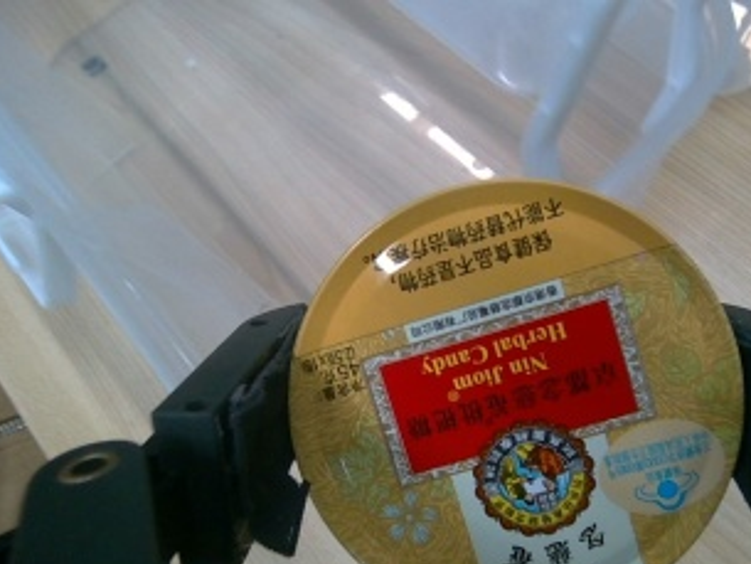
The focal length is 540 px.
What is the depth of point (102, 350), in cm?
24.5
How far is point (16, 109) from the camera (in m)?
0.299
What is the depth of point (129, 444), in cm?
6.3
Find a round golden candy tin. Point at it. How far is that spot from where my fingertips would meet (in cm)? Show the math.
Where the fingertips would meet: pixel (499, 326), depth ≈ 11.2 cm
Round golden candy tin: pixel (518, 400), depth ≈ 7.6 cm
Forward = object depth - fingertip depth = 7.6 - 11.2 = -3.6 cm
Right of the fingertips ≈ 0.0 cm
Down from the fingertips ≈ 0.8 cm
Straight-line distance = √(forward² + right² + down²) = √((-3.6)² + 0.0² + 0.8²) = 3.7 cm
